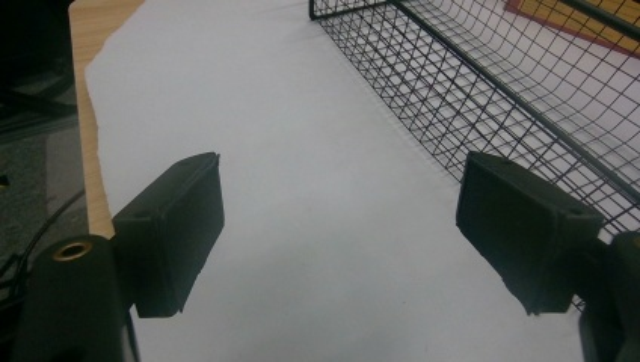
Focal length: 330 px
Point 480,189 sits 3.7in from the camera.
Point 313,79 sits 11.3in from the camera.
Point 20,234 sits 34.9in from the camera.
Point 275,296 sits 6.9in from the camera.
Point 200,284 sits 7.0in from the camera.
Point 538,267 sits 2.9in from the camera.
